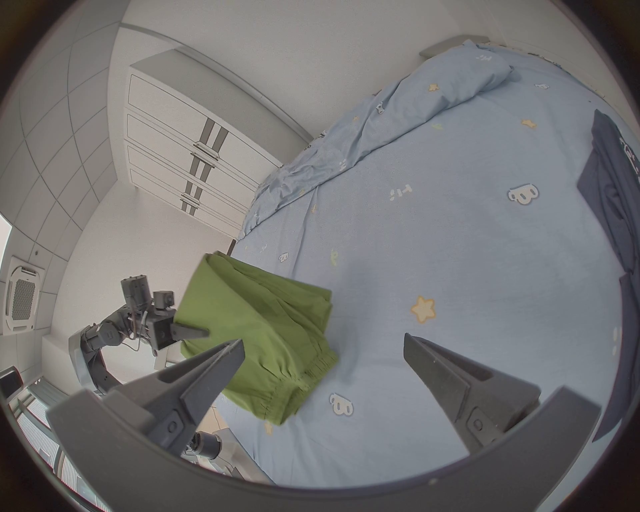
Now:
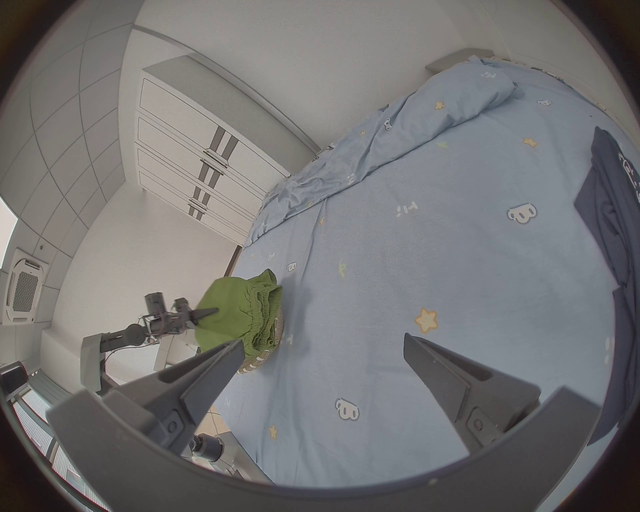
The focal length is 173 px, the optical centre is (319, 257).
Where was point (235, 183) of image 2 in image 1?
[227, 175]
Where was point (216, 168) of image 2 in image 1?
[207, 161]
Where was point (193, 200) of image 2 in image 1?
[185, 195]
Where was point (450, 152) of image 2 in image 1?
[445, 134]
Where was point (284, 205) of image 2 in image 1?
[276, 195]
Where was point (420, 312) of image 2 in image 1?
[416, 300]
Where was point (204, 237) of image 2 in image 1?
[198, 232]
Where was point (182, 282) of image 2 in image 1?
[177, 279]
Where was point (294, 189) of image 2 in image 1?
[285, 178]
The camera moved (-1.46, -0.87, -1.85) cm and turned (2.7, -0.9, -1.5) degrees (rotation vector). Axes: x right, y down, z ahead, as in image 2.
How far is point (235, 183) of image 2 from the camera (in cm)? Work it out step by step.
Same point in image 1: (227, 175)
Lens distortion: too large to triangulate
Estimated depth ~ 137.9 cm
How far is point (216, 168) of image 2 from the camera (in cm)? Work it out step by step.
Same point in image 1: (207, 161)
Lens distortion: too large to triangulate
Estimated depth ~ 124.7 cm
